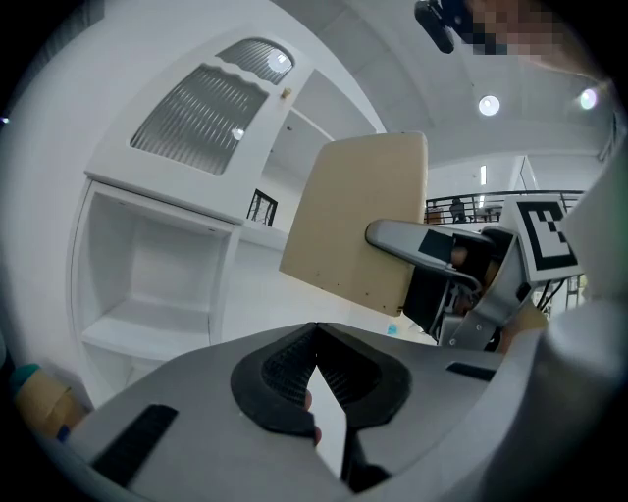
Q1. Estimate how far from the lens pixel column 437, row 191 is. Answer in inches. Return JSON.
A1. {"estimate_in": 134.0}

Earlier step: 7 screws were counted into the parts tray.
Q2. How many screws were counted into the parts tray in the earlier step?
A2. 7 screws were counted into the parts tray.

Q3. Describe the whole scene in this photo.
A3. A wide fisheye view shows a white cabinet with open shelves and a ribbed glass door panel, inside a bright room with a high ceiling. A second gripper with a black-and-white square marker on it is by a flat tan panel. Dark jaws of the camera's own gripper fill the lower part of the view.

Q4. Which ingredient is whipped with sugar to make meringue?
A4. Egg whites

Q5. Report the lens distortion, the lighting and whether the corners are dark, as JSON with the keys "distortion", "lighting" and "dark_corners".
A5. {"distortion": "strong fisheye", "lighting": "bright indoor light", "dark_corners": true}

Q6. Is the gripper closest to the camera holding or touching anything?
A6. It's hard to be sure, but a flat white shape and a bit of something reddish show in the gap between its dark jaws.

